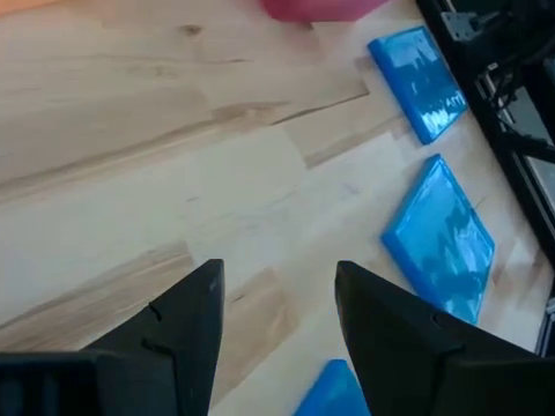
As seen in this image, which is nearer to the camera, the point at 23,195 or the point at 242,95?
the point at 23,195

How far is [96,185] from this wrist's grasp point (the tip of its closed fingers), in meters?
0.144

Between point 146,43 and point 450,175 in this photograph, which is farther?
point 450,175

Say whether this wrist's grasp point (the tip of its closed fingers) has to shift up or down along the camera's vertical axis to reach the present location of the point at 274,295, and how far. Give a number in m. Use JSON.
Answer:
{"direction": "down", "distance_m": 0.042}

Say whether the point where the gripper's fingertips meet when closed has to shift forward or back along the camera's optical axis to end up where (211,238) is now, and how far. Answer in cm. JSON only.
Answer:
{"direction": "forward", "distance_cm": 13.5}

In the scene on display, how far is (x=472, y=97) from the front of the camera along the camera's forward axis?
25.44 inches

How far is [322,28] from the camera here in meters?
0.418

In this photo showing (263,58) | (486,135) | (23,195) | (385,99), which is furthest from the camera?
(486,135)

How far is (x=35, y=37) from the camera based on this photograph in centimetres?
20.4

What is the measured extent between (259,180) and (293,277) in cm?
7.8

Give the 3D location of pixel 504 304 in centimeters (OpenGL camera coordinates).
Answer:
(29.8, -12.8, -51.3)

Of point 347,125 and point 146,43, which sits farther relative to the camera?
point 347,125

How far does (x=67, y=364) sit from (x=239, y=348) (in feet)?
0.707

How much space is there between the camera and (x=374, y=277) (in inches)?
3.71

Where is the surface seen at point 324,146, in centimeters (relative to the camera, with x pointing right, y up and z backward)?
(4.3, 5.8, -35.5)

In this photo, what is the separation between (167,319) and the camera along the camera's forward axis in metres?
0.067

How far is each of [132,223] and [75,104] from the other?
0.253 ft

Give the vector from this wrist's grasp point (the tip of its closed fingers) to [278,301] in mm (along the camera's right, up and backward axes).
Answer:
(-1, -46, -156)

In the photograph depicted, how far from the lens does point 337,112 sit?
1.269 feet

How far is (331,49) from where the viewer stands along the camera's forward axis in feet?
1.370

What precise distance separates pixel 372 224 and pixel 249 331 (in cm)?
17.8

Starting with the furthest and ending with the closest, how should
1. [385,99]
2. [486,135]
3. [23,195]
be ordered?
[486,135], [385,99], [23,195]

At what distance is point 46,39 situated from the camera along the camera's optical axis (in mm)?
209

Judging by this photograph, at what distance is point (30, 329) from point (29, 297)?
0.59 inches

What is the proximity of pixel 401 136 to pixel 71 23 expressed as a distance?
369 millimetres

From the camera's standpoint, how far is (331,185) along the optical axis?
1.126 ft

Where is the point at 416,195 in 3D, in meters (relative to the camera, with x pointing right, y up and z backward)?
(0.152, 0.013, -0.424)
